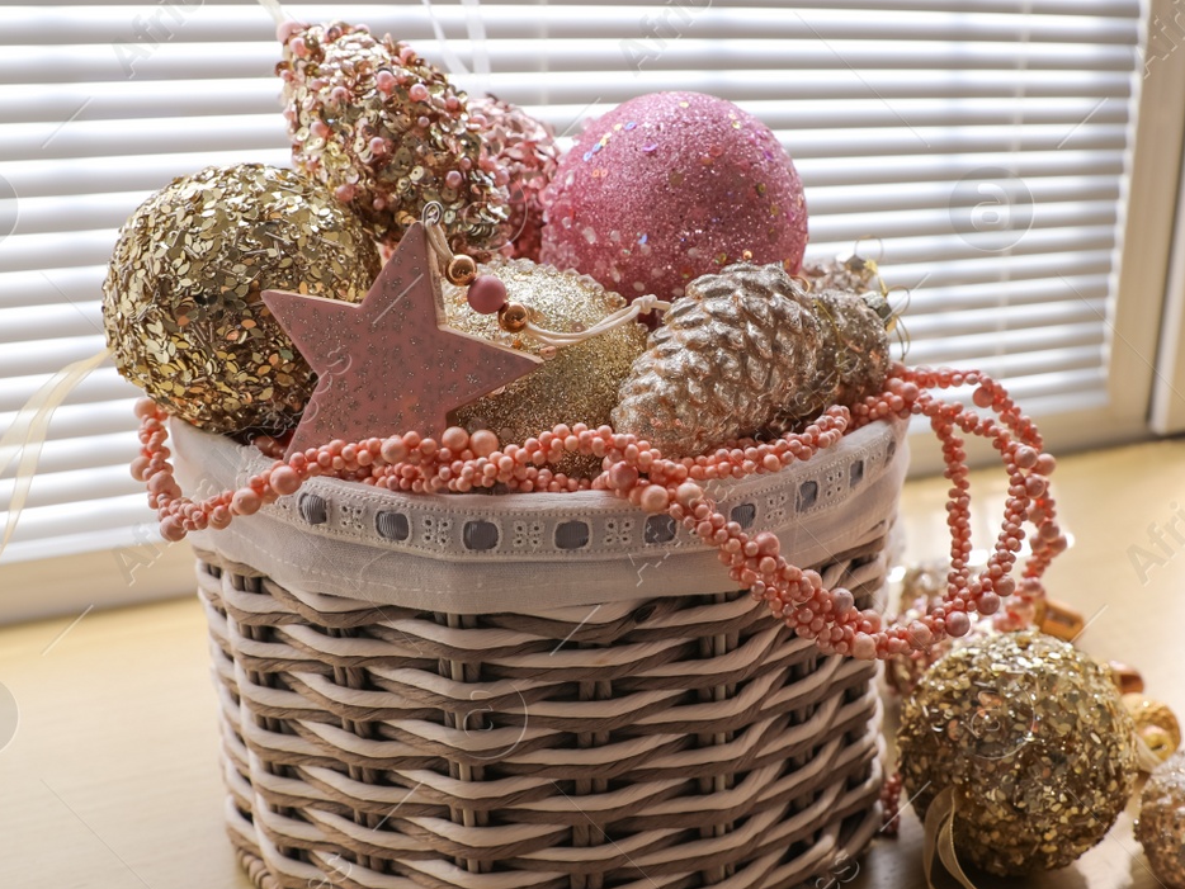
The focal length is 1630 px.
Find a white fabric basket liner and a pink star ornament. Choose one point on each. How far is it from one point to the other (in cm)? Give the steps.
White fabric basket liner: pixel (530, 530), depth ≈ 45.4 cm
Pink star ornament: pixel (390, 355), depth ≈ 47.2 cm
Gap in the image plane ≈ 6.6 cm
Depth gap = 47.2 − 45.4 = 1.8 cm
Straight-line distance = √(gap in the image plane² + depth gap²) = √(6.6² + 1.8²) = 6.8 cm
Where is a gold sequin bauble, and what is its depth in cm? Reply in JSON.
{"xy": [221, 287], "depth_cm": 47.8}
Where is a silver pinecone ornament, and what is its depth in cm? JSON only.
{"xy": [751, 359], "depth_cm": 48.5}
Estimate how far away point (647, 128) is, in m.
0.544
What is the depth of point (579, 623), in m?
0.464
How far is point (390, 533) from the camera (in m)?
0.457
